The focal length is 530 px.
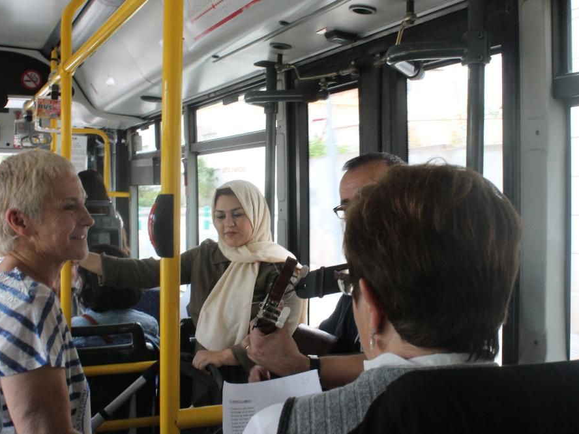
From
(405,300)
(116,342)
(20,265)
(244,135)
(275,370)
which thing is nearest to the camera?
(405,300)

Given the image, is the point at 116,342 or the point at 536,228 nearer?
the point at 536,228

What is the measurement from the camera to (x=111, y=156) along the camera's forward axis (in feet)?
18.6

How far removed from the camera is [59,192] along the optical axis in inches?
57.7

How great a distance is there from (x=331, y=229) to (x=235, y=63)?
1.02m

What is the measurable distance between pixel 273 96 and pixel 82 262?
1179mm

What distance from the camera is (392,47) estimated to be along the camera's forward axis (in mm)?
1780

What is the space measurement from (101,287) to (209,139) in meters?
1.68

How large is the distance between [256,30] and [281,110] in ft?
2.92

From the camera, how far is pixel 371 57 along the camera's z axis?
2.45m

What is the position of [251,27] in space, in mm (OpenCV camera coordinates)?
(-151, -751, 2110)

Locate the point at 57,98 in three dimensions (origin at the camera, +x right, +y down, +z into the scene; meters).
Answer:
(-1.37, -0.70, 3.17)

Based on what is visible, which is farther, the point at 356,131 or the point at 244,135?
the point at 244,135

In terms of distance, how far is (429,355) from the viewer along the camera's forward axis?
80 centimetres

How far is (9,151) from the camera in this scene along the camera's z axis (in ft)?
14.9

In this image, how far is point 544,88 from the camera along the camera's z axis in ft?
5.79

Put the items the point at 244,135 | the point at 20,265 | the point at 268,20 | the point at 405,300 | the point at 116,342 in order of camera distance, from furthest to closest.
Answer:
1. the point at 244,135
2. the point at 116,342
3. the point at 268,20
4. the point at 20,265
5. the point at 405,300

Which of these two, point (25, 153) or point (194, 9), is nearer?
point (25, 153)

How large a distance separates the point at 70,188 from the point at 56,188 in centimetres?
5

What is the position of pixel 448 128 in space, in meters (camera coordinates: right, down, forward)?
(0.68, -0.38, 2.26)

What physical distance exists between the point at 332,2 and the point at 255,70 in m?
1.17

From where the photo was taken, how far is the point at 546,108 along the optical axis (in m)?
1.76

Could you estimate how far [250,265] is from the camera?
7.67 ft
